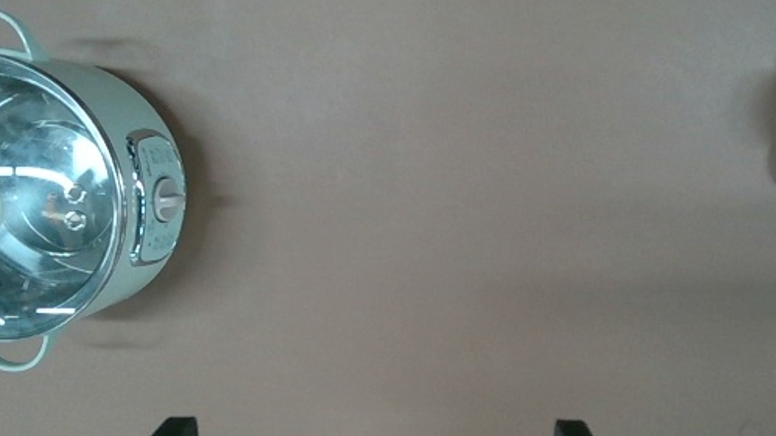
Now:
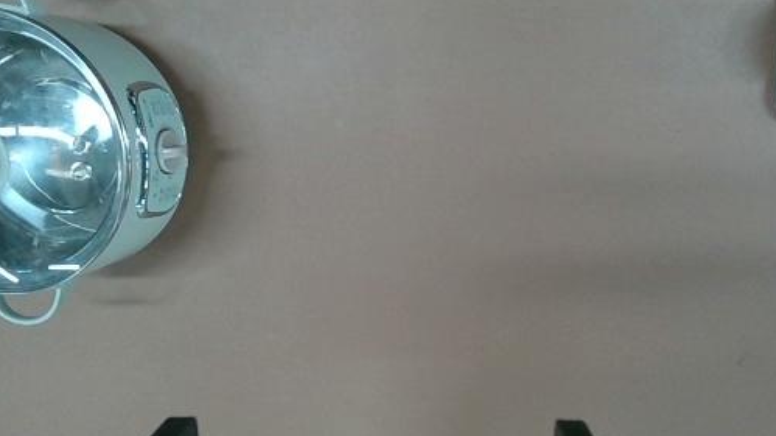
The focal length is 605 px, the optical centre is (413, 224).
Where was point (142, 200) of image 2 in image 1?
[136, 247]
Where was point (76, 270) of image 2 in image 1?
[66, 318]
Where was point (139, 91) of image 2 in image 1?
[138, 139]
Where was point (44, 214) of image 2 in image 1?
[38, 256]
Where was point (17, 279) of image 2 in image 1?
[5, 324]
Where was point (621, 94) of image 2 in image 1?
[624, 155]
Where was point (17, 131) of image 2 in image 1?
[15, 172]
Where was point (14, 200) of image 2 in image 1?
[8, 242]
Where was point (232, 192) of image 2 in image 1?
[229, 239]
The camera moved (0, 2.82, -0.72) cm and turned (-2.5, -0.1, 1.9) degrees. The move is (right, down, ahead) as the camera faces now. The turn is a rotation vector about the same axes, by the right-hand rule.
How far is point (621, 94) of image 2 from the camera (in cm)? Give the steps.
Match in image 1: (624, 155)
Lens distortion: small
With the camera's turn undone = (624, 155) rotated by (2.5, 0.1, -1.9) degrees = (624, 121)
Shift in y = 121 - 94 = 27 px
Pixels from centre = 121 - 224 = -103 px
Depth = (focal length * move down - pixels from centre * move ahead) / shift = (605 * 2.82 - (-103) * (-0.72)) / 27 = (1706.1 - 74.16) / 27 = 1631.94 / 27 = 60.4 cm
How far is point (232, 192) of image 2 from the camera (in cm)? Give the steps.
Match in image 1: (229, 239)
Lens distortion: small
With the camera's turn undone = (229, 239) rotated by (2.5, 0.1, -1.9) degrees = (230, 219)
Shift in y = 219 - 192 = 27 px
Pixels from centre = 219 - 224 = -5 px
Depth = (focal length * move down - pixels from centre * move ahead) / shift = (605 * 2.82 - (-5) * (-0.72)) / 27 = (1706.1 - 3.6) / 27 = 1702.5 / 27 = 63.1 cm
